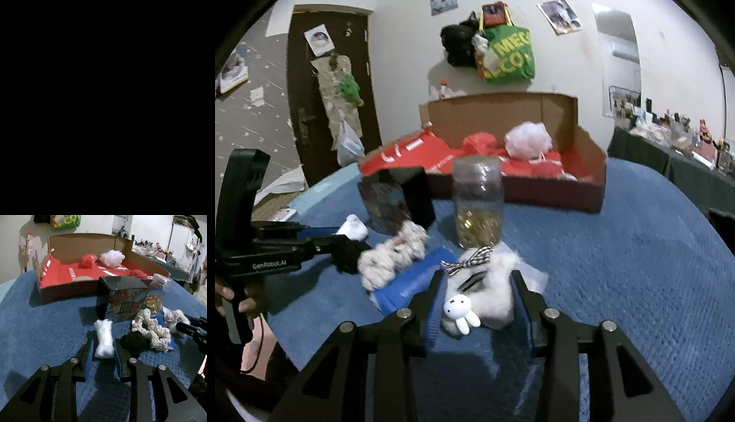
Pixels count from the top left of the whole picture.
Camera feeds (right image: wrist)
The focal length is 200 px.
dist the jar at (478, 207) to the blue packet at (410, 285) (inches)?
3.1 in.

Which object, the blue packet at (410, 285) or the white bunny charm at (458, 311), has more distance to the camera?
The blue packet.

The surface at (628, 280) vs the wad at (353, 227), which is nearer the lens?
The surface at (628, 280).

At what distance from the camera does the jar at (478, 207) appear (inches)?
6.1 in.

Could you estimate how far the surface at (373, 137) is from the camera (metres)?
1.405 m.

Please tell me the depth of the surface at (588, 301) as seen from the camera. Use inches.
4.7 in.

